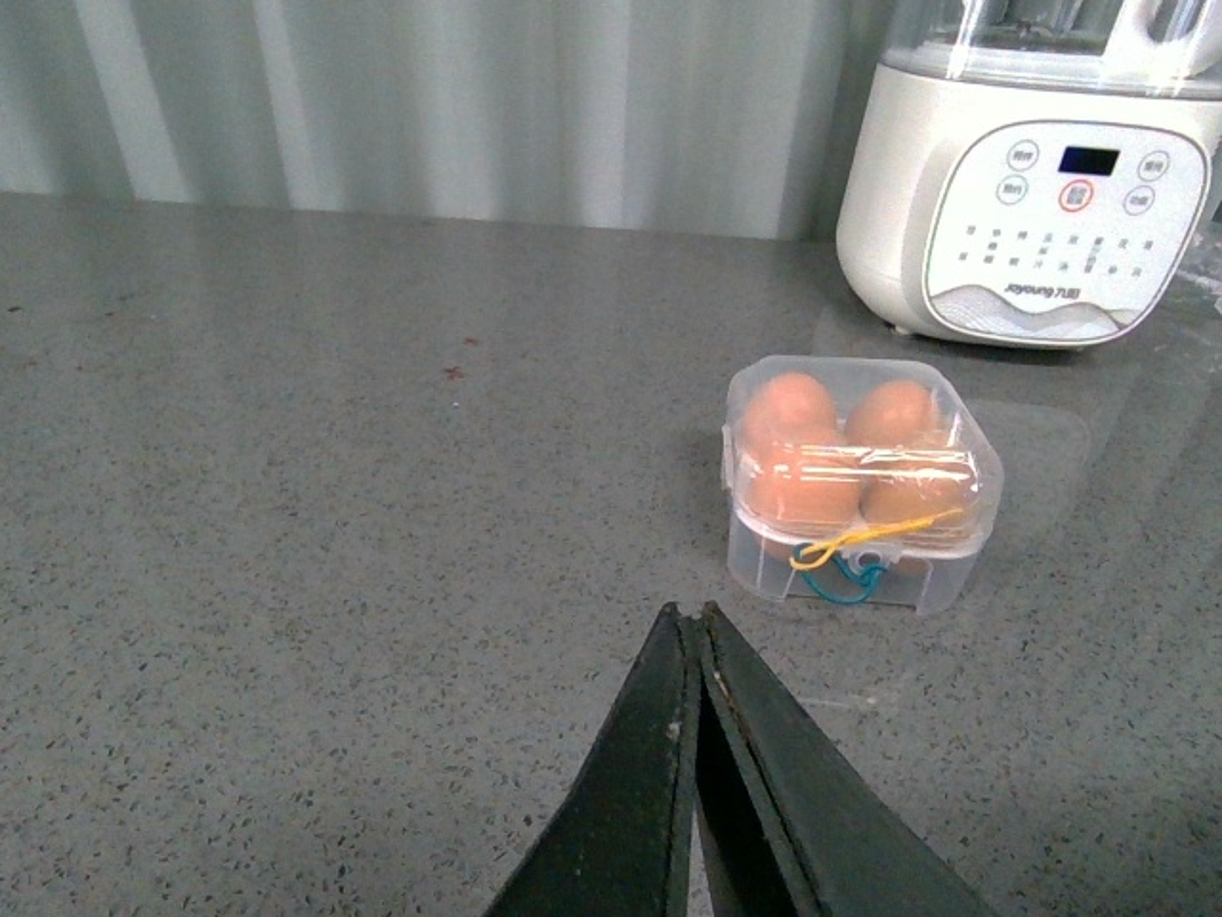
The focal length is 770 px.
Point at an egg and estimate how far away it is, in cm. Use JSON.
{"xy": [791, 405], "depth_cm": 31.5}
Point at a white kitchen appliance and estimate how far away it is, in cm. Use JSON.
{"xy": [1028, 195], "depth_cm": 44.2}
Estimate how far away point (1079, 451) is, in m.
0.415
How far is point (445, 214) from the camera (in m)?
0.757
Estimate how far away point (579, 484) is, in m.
0.361
